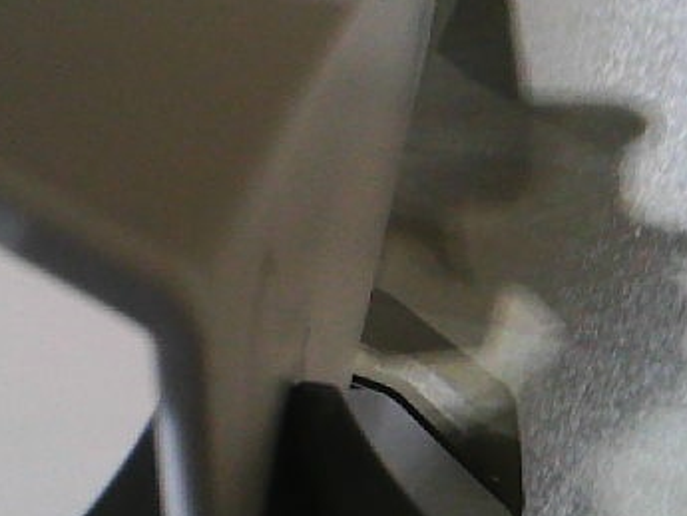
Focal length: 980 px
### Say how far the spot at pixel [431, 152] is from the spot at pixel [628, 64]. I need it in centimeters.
About 17.9 centimeters, straight-line.

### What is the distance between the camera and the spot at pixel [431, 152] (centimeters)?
Depth: 64.8 centimeters.

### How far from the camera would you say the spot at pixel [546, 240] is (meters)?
Around 0.587 meters.

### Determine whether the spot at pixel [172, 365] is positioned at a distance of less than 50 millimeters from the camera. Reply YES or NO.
NO

